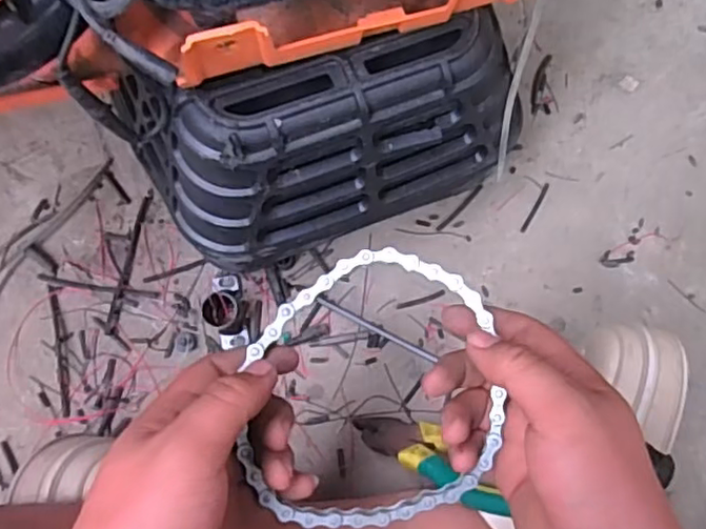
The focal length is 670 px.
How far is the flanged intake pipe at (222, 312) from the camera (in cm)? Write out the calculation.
Edges: (222, 275), (227, 349)
Physical size ≈ 5.9 cm
Size in the image = √((227 − 222)² + (349 − 275)²) = 74 px
Distance from the camera = focal length × physical size ÷ size in the image = 670 × 5.9 ÷ 74 = 53.4 cm
